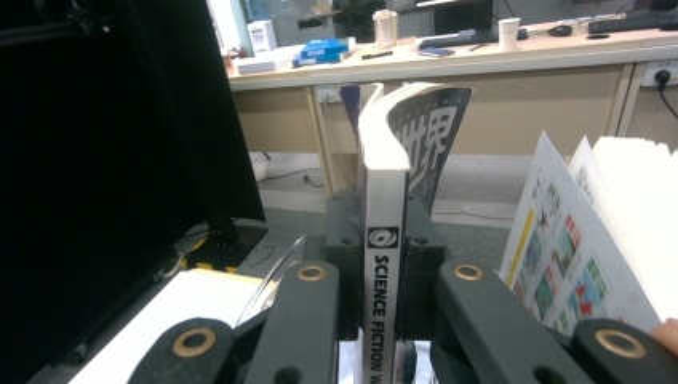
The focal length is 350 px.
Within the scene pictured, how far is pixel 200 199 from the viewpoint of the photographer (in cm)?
157.6

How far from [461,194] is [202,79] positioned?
134.5 centimetres

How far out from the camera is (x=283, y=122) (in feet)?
5.73

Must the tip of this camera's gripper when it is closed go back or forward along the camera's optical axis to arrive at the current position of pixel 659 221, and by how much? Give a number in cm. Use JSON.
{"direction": "forward", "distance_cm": 4.1}

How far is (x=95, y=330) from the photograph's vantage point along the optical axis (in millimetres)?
1280

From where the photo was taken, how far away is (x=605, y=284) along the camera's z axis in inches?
5.63

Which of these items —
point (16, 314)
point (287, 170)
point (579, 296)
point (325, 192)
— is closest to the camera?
point (579, 296)

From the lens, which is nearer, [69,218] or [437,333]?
[437,333]

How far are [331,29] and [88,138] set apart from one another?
12.701 ft

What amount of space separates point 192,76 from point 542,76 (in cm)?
127.3

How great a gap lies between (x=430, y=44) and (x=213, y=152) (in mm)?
1045

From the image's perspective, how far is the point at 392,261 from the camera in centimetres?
7.4

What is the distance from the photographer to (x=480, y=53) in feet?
4.14

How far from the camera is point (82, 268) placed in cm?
122.4

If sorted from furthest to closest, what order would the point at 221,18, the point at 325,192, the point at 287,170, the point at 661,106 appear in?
the point at 221,18 → the point at 287,170 → the point at 325,192 → the point at 661,106

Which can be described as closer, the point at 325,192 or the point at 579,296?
the point at 579,296

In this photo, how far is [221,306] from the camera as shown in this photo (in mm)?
508

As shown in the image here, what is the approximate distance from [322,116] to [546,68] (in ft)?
2.99

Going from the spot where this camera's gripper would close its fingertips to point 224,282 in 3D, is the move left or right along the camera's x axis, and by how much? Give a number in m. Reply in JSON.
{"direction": "left", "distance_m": 0.190}

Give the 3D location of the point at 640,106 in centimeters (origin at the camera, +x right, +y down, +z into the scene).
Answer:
(103.1, -29.5, 117.9)

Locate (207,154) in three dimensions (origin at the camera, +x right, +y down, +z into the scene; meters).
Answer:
(-0.560, -0.163, 1.476)

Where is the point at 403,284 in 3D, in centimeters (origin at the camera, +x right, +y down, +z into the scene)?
(1.5, 2.1, 7.9)

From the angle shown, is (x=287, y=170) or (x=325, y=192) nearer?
(x=325, y=192)

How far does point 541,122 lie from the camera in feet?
4.29

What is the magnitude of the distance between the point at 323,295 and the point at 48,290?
145.9 cm

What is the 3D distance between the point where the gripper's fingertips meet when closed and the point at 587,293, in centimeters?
11.8

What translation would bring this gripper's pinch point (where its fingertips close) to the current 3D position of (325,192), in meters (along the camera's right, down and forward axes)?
(-0.087, -0.006, 1.922)
